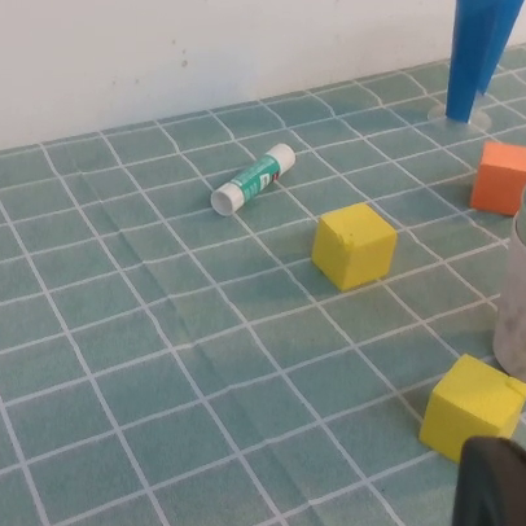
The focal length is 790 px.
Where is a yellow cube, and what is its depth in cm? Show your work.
Pixel: (473, 406)
Opposite edges: (448, 457), (495, 368)
Apparent size = √((495 - 448)² + (457 - 368)²) = 101 px
True size ≈ 4.9 cm
Depth = focal length × true size / apparent size = 790 × 4.9 / 101 = 38.3 cm
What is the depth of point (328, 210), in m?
0.553
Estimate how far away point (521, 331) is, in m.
0.401
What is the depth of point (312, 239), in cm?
52.4
